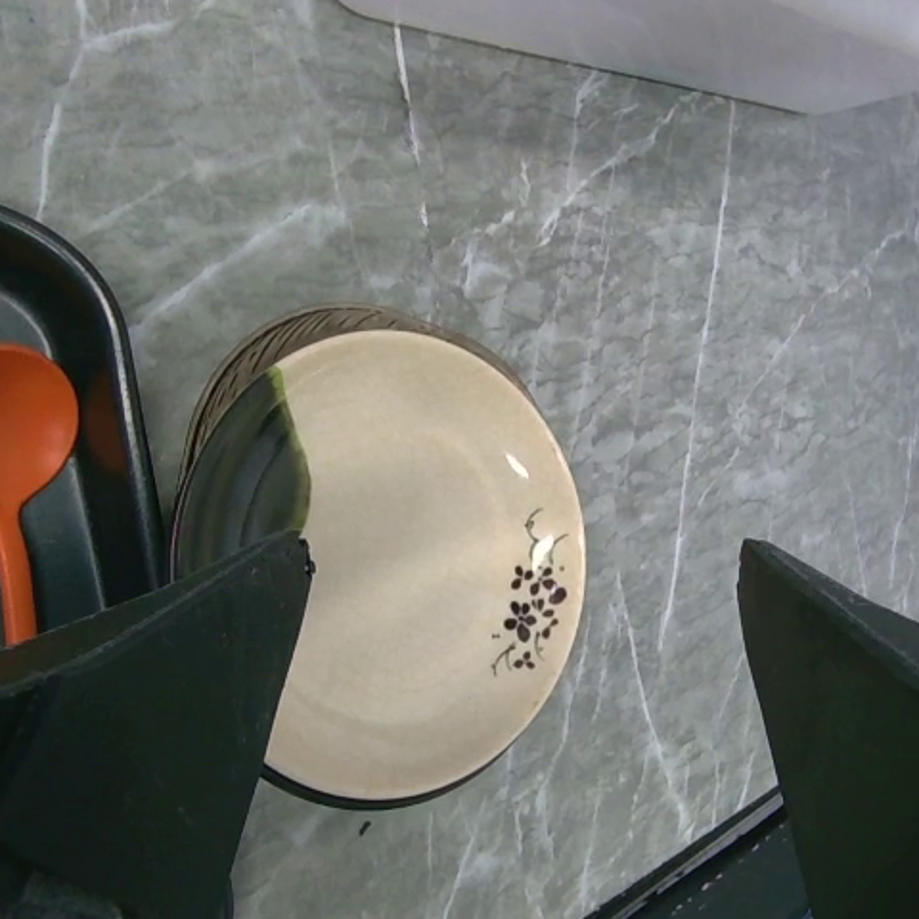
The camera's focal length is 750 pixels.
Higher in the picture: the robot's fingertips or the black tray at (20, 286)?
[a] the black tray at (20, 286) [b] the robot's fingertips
a
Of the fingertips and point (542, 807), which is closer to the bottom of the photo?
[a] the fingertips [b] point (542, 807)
b
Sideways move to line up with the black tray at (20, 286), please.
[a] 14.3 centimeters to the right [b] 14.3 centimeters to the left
b
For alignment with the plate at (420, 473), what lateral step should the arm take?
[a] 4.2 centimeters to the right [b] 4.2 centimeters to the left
b
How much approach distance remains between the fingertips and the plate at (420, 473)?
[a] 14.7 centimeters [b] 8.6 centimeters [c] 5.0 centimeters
b
